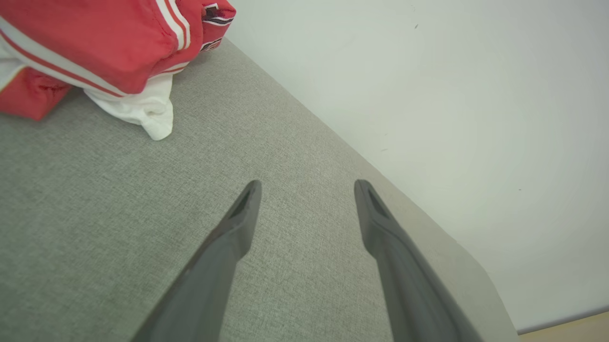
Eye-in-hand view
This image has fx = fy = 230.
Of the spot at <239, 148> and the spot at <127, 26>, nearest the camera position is the spot at <127, 26>.
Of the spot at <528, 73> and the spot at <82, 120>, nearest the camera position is the spot at <82, 120>.
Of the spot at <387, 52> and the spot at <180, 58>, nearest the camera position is the spot at <180, 58>.
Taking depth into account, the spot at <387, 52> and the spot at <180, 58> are nineteen inches apart.
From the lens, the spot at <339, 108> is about twenty-four inches away.
